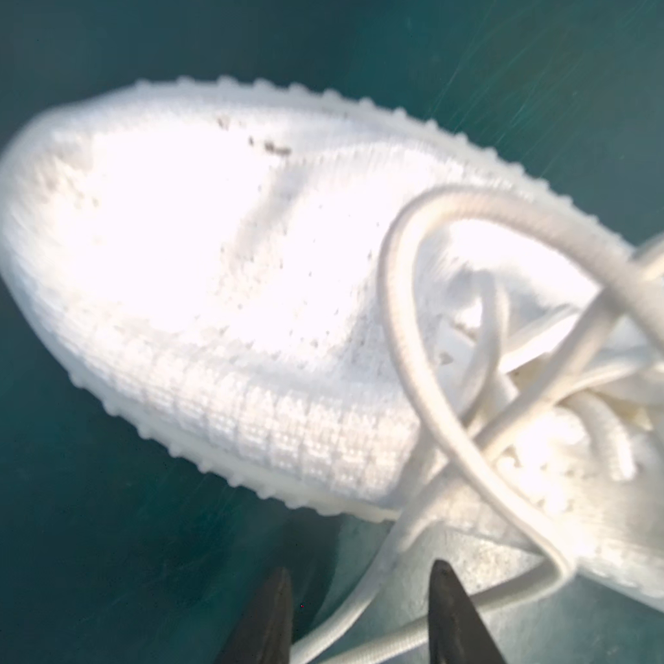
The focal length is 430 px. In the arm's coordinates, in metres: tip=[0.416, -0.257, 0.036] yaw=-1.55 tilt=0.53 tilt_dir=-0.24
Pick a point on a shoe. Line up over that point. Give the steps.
Shoe: at (316, 290)
Where the gripper would land: (338, 528)
Error right in the picture ≈ -0.008 m
Error up in the picture ≈ 0.057 m
Picture right, in the arm's axes = (cos(yaw), sin(yaw)) = (cos(-1.55), sin(-1.55)) = (0.021, -1.000)
Picture up, in the arm's axes = (-sin(yaw), cos(yaw)) = (1.000, 0.021)
Move = error right · picture right + error up · picture up = -0.008 · (0.021, -1.000) + 0.057 · (1.000, 0.021) = (0.057, 0.009) m
New position = tip + move = (0.416, -0.257) + (0.057, 0.009) = (0.473, -0.248) m
Length of the move = √(0.057² + 0.009²) = 0.058 m
Lined up before the move (within 0.02 m)? 0.058 ≥ 0.02, so no
